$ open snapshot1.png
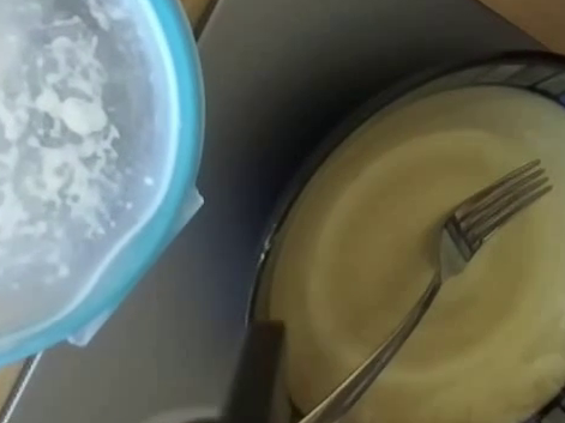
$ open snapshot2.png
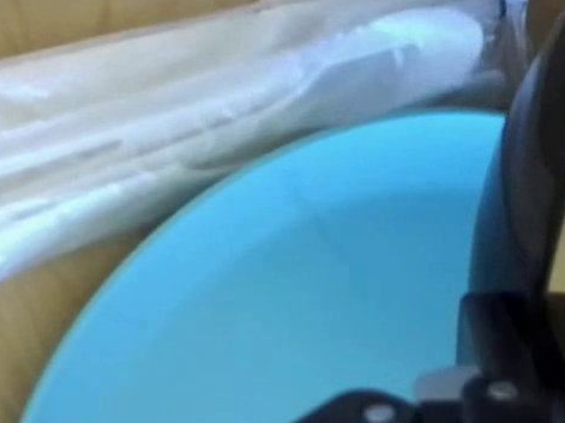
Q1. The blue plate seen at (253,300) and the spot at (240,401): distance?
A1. 1.3 inches

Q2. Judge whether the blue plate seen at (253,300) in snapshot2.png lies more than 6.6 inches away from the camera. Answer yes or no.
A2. Yes

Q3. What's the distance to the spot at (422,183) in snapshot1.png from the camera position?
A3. 14.5 inches

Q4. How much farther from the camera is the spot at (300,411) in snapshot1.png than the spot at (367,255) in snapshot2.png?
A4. 4.1 inches

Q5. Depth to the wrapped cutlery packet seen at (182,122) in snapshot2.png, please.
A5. 9.2 inches

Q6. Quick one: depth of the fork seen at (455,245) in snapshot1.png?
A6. 15.0 inches

